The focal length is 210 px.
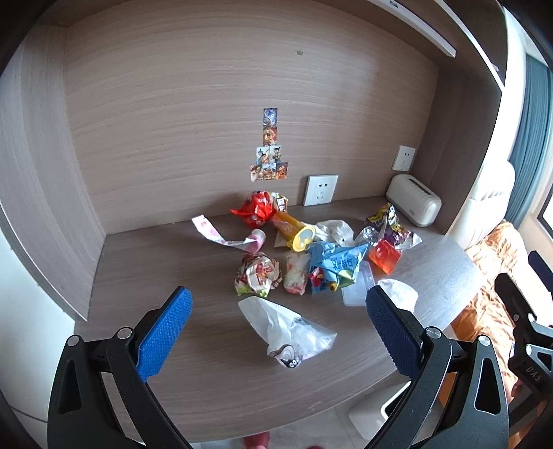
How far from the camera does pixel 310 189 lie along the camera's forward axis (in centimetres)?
50.1

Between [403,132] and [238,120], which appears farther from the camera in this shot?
[403,132]

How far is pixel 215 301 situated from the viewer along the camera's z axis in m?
0.313

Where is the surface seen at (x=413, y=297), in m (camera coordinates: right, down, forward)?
(0.232, 0.112, 0.294)

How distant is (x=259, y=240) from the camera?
386 millimetres

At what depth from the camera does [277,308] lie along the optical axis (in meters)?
0.255

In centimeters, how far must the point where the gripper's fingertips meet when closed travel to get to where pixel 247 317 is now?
16.1

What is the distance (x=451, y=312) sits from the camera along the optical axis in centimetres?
31.1

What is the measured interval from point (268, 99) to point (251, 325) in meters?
0.384

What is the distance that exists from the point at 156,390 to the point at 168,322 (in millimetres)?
233

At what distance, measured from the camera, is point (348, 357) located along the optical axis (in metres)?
0.258

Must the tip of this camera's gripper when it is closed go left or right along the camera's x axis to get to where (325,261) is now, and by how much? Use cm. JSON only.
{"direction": "right", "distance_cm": 6.9}

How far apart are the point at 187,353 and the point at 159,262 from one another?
0.610 feet

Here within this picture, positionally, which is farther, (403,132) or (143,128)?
(403,132)

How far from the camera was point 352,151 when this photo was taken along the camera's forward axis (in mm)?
474

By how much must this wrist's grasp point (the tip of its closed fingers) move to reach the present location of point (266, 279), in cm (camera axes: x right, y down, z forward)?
(-1.5, 3.8, 17.9)

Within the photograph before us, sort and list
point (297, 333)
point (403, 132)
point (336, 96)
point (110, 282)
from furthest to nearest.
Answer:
point (403, 132)
point (336, 96)
point (110, 282)
point (297, 333)

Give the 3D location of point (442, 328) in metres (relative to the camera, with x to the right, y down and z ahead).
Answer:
(0.322, 0.188, 0.285)

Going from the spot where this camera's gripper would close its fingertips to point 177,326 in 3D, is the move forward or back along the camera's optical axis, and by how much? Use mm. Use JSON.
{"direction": "back", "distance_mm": 43}

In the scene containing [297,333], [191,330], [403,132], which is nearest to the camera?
[297,333]

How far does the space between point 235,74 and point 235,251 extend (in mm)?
326

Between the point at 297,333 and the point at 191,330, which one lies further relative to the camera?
the point at 191,330

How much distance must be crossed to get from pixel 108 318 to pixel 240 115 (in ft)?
1.404

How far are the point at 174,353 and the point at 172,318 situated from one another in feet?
0.736

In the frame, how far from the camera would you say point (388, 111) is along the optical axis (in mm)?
422

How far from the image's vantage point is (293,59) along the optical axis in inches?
11.52

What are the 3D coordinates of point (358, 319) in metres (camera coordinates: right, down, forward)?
(0.133, 0.145, 0.307)
